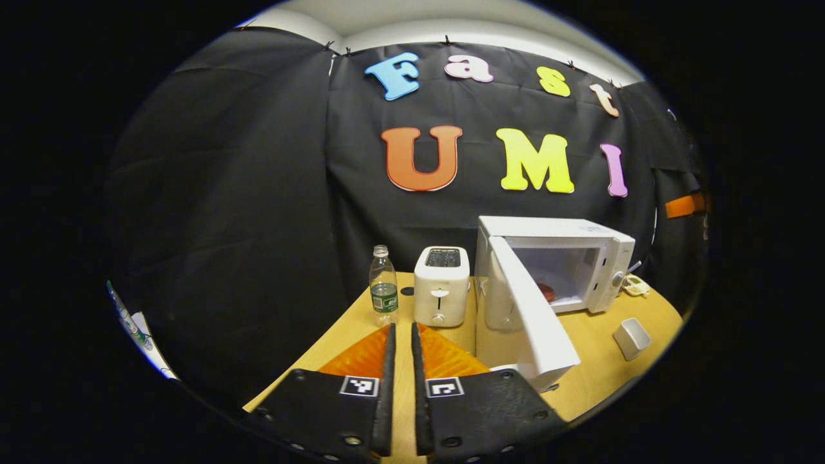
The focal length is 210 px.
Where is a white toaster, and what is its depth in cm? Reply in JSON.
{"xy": [441, 285], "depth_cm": 39.3}
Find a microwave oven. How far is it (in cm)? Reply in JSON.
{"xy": [581, 263], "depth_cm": 39.9}
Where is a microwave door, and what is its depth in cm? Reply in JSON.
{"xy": [532, 316], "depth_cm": 11.9}
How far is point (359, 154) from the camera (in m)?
0.712
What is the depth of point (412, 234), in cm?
75.4
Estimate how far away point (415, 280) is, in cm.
41.7
